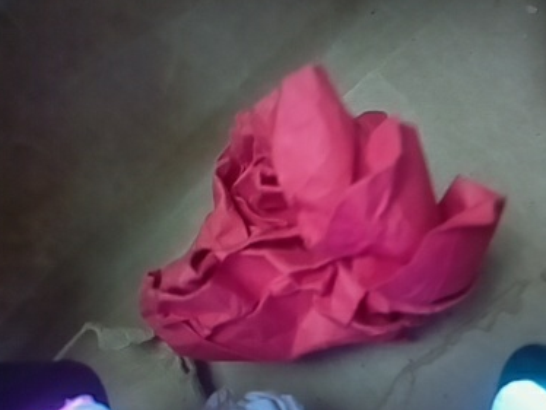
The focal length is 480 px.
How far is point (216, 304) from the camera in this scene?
8.4cm

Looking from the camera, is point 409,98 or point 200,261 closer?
point 200,261

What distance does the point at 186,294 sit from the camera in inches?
3.26

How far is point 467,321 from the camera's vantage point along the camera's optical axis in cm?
10.2

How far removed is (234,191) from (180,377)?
0.156ft

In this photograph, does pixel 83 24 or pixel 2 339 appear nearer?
pixel 83 24

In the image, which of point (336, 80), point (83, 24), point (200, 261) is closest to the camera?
point (200, 261)

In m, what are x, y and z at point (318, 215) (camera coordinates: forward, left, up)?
(0.068, -0.006, -0.001)

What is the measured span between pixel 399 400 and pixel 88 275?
0.086 metres

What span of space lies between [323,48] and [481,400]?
93 millimetres

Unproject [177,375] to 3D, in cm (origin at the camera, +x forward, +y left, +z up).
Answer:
(11.4, 2.3, -4.1)

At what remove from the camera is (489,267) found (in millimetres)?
104

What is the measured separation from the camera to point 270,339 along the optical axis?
89mm

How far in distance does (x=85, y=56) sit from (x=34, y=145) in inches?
0.95

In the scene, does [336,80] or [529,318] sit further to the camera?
[336,80]

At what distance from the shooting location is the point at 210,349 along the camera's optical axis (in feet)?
0.293

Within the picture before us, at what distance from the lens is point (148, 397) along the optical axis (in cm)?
11.5

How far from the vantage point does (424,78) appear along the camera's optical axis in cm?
11.9

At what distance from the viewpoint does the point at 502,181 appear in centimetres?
10.8

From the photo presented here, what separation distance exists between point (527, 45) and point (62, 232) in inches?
4.96

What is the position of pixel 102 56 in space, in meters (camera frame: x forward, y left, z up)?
(0.113, 0.039, 0.035)

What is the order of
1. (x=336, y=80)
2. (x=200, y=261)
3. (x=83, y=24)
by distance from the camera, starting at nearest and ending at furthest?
(x=200, y=261) < (x=83, y=24) < (x=336, y=80)

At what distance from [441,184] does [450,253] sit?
46mm
